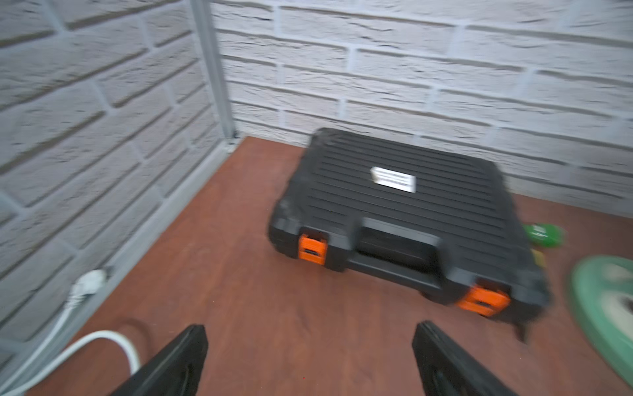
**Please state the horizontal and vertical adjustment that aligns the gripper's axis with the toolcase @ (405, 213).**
Move 13.5 centimeters right and 7.3 centimeters down.

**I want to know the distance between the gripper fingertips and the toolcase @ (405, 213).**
The gap is 26.9 centimeters.

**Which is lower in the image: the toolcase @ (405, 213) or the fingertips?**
The fingertips are lower in the image.

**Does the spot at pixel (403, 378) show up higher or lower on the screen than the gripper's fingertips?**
In the photo, the spot at pixel (403, 378) appears lower than the gripper's fingertips.

